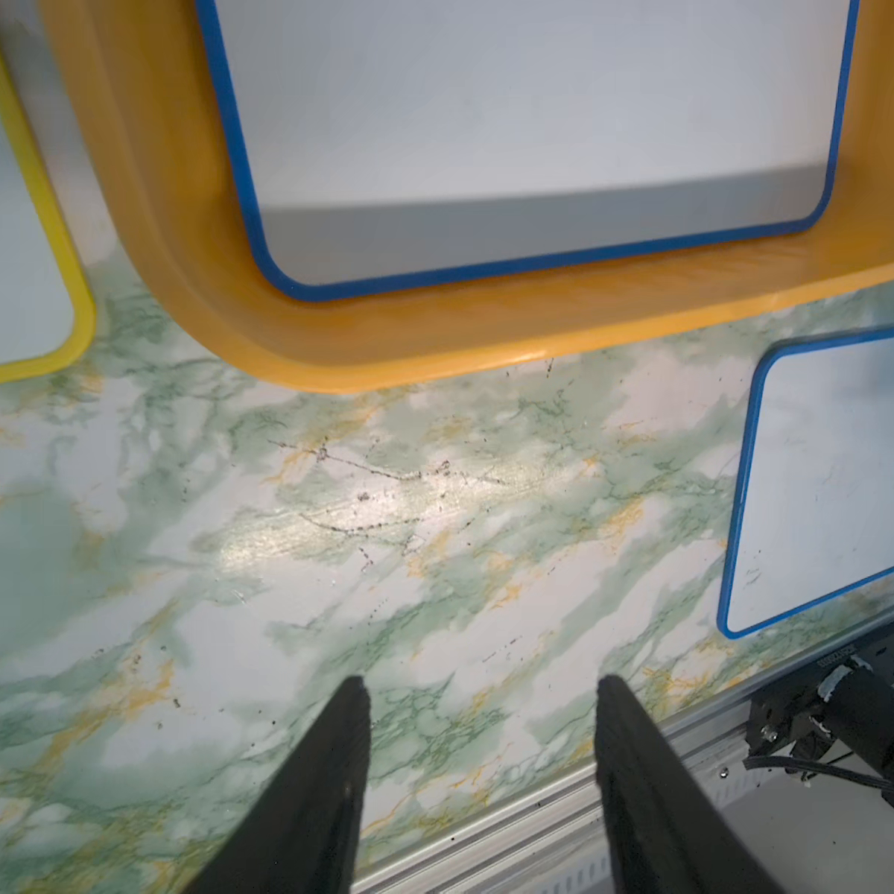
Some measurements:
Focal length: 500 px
Operator: The direction from the blue-framed whiteboard at pixel (x=471, y=138) to the blue strip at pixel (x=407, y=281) in the image: down or up?
Robot: down
Operator: gripper goes 0.35 meters forward, fingertips past the blue strip?
Robot: yes
Operator: Along the horizontal axis, is the blue strip right of the end effector?
Robot: no
